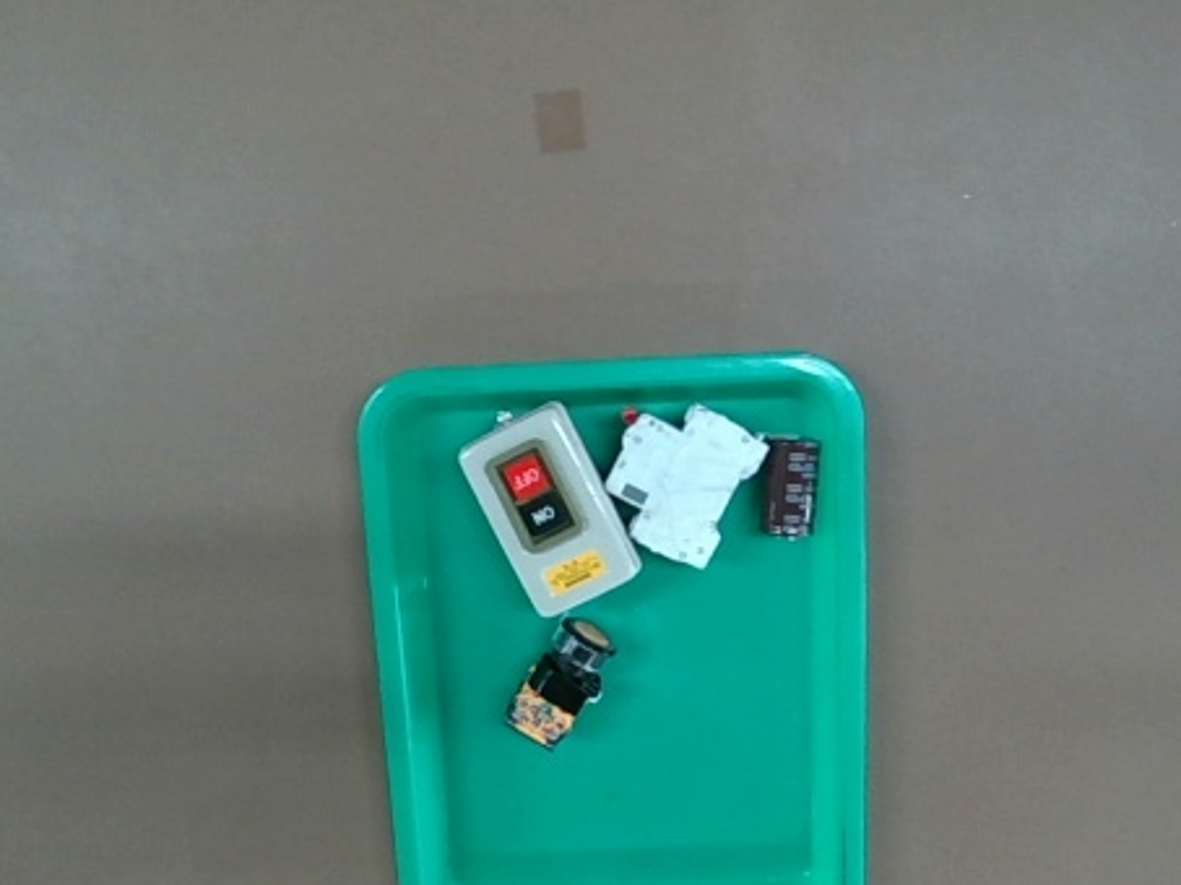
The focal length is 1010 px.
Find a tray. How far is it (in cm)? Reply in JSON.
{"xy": [693, 816], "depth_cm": 59.3}
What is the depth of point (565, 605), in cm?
52.0
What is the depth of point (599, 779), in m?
0.590
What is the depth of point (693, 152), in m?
0.526
